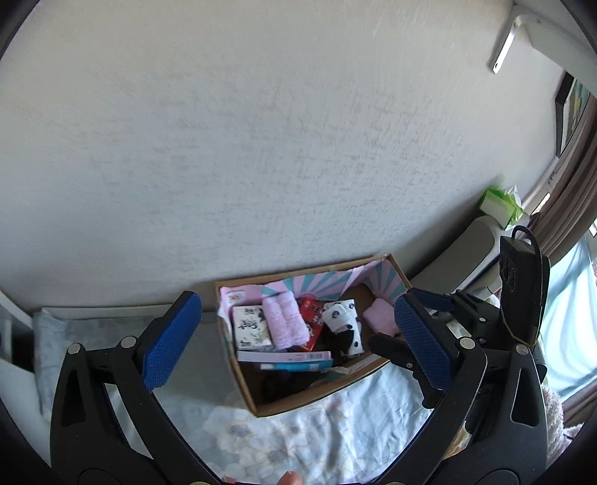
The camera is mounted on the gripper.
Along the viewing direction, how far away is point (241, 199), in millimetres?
approx. 189 mm

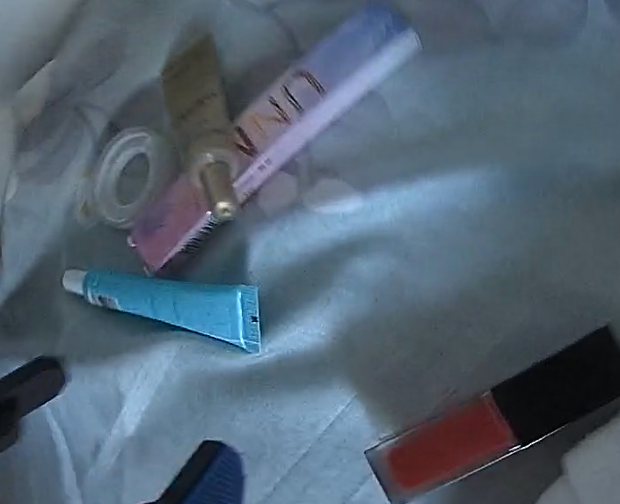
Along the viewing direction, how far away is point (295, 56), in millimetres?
approx. 182 mm

